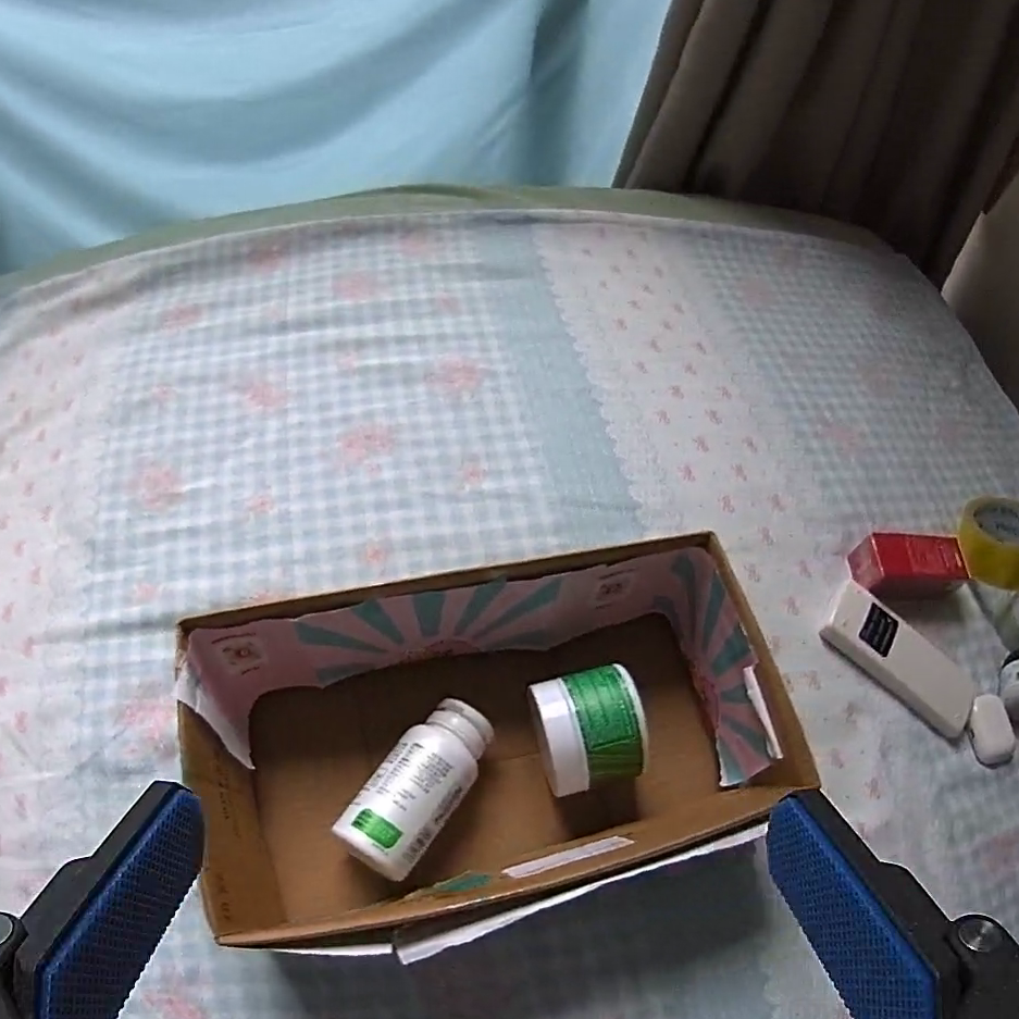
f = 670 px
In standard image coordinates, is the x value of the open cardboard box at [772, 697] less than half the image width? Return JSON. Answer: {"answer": "no"}
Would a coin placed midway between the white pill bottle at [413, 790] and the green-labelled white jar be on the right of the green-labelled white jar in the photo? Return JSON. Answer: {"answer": "no"}
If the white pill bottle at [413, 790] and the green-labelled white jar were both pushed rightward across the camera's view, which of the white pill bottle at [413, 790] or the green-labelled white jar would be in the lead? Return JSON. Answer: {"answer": "the green-labelled white jar"}
